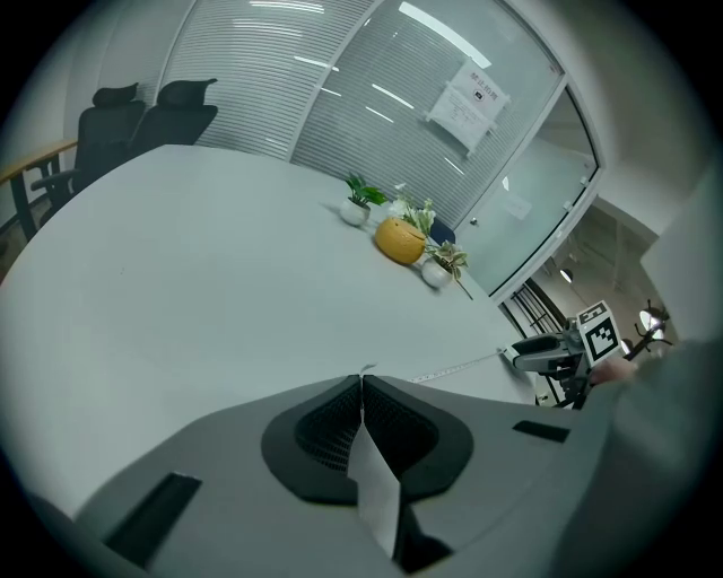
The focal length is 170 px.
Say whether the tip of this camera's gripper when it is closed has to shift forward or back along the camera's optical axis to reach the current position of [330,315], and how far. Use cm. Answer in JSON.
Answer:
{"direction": "forward", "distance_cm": 4.4}

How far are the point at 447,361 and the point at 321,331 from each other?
155mm

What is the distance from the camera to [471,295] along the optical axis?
0.42 meters

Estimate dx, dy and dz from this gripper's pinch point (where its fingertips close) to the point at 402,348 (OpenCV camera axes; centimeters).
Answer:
(3.5, 0.5, 5.8)

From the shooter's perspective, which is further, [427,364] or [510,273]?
[510,273]

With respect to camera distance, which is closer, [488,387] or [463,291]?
[488,387]

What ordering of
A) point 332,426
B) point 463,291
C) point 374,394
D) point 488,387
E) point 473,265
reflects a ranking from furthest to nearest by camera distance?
point 473,265 → point 463,291 → point 488,387 → point 374,394 → point 332,426

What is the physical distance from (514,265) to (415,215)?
1.68 m

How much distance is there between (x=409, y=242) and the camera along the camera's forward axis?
28.4 centimetres

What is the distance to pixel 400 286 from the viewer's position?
0.26 metres

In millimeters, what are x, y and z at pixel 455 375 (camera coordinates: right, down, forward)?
(113, 99, 176)

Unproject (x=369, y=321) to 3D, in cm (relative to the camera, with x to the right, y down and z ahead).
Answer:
(1.0, 3.0, 17.4)

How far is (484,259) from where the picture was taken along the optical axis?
62.72 inches

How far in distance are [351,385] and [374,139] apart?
1046 millimetres

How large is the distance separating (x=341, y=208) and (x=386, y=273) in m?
0.17

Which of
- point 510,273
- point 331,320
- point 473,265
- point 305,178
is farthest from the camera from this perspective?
point 473,265

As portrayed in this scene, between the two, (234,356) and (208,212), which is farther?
(208,212)

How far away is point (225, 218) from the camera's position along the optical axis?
0.17m

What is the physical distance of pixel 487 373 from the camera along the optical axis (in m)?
0.21

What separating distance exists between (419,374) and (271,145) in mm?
1137

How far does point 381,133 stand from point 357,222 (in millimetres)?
767

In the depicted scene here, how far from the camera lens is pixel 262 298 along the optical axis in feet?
0.43

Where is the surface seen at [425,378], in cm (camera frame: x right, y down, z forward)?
(6.4, 8.6, 15.2)

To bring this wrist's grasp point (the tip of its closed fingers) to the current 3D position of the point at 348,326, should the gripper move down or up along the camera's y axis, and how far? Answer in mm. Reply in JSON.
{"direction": "up", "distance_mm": 21}

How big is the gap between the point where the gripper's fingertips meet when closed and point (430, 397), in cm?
4.8

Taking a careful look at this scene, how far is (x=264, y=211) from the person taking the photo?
0.742ft

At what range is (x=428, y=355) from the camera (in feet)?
0.59
